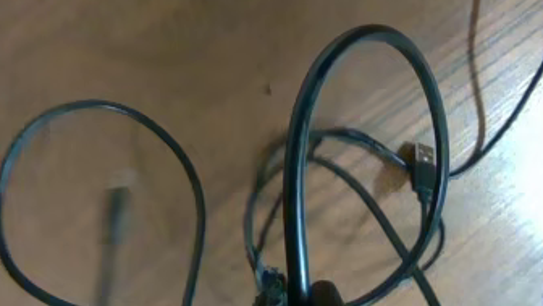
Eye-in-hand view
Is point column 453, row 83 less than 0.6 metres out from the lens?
yes

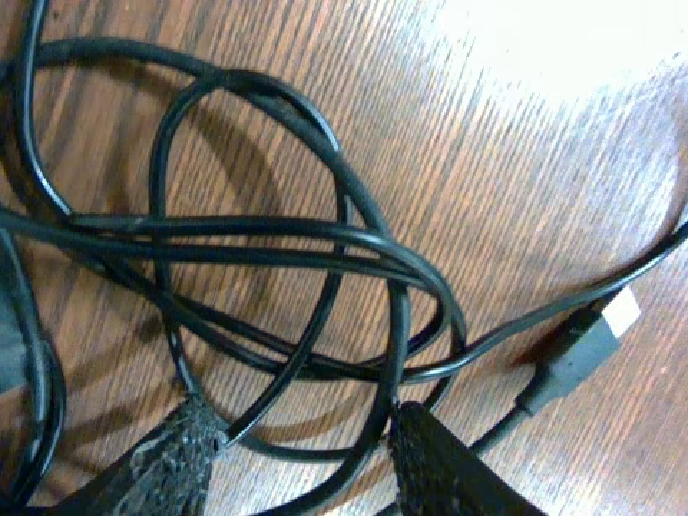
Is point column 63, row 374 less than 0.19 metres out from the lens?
yes

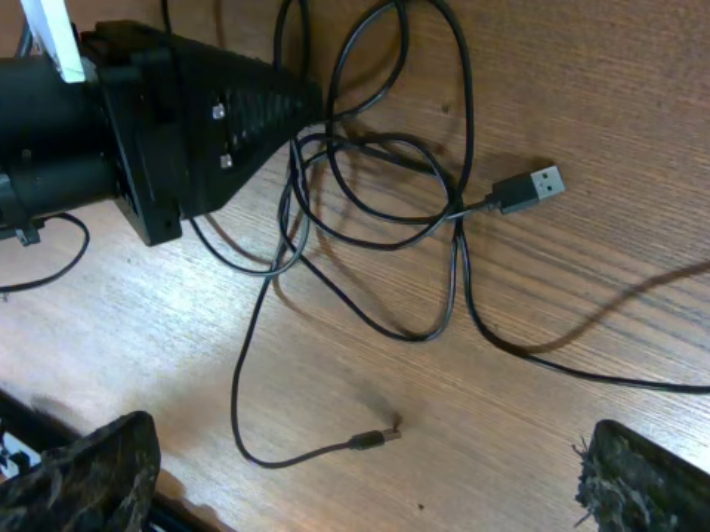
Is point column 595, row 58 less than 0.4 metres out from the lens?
yes

